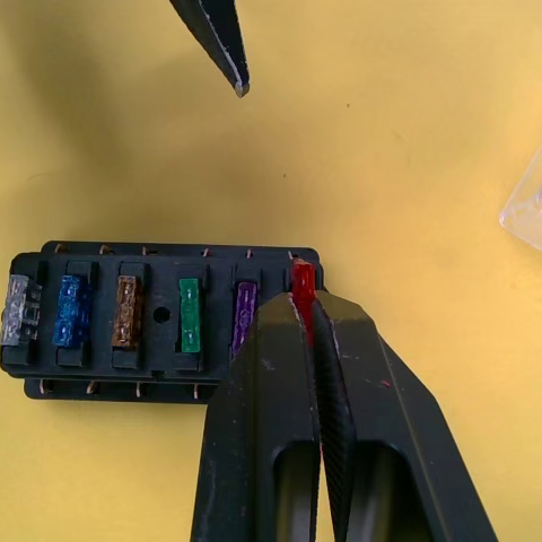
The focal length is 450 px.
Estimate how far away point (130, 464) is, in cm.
14.3
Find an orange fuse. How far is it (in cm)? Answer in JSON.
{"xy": [129, 312], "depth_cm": 12.5}
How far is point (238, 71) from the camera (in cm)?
11.0
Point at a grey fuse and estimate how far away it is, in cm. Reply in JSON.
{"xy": [18, 312], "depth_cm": 12.4}
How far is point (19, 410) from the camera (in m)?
0.146
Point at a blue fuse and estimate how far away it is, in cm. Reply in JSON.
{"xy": [72, 312], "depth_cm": 12.5}
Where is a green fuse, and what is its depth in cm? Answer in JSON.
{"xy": [192, 316], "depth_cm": 12.5}
